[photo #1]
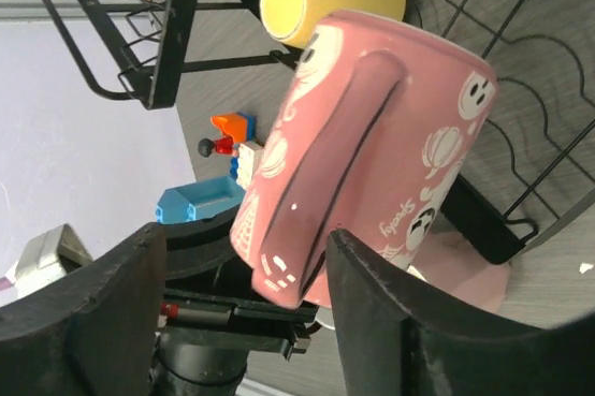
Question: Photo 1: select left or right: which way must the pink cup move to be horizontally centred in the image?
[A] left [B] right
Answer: A

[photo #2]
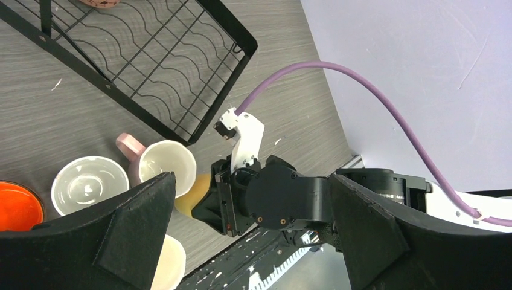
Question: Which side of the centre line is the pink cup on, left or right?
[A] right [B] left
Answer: B

